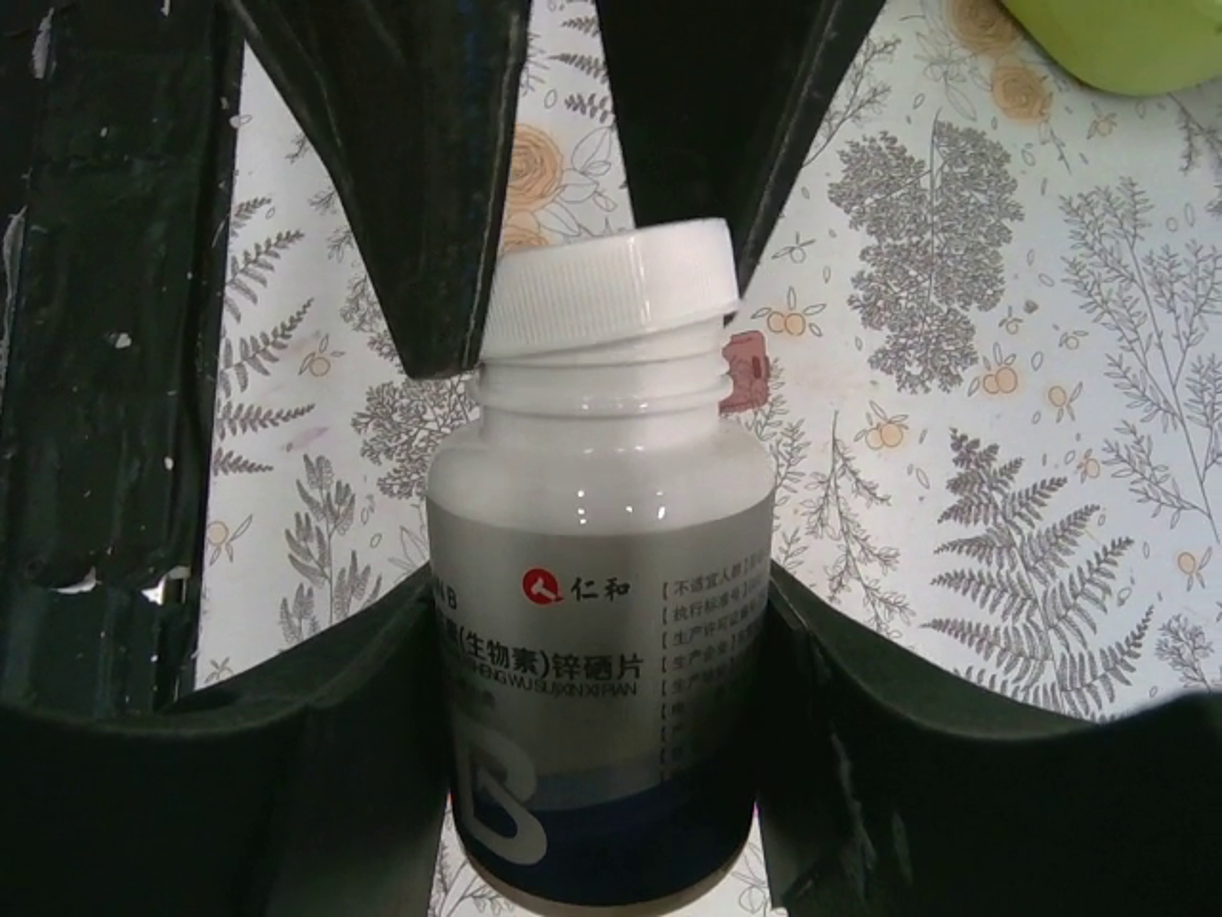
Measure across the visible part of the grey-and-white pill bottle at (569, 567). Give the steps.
Real size: about 4.6 cm
Endpoints: (434, 567), (768, 567)
Apparent size = 768 - 434 = 334 px
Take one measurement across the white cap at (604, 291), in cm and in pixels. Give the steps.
Real size: about 1.2 cm
Endpoints: (595, 239), (613, 340)
Apparent size = sqrt((613 - 595)^2 + (340 - 239)^2) = 103 px
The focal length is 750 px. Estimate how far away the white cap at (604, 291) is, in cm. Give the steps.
Depth = focal length * real size / apparent size = 750 * 1.2 / 103 = 8.7 cm
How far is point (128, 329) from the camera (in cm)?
28.8
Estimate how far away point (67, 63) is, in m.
0.303
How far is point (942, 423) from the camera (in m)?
0.314
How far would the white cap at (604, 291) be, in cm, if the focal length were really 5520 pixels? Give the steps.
Depth = focal length * real size / apparent size = 5520 * 1.2 / 103 = 64.3 cm
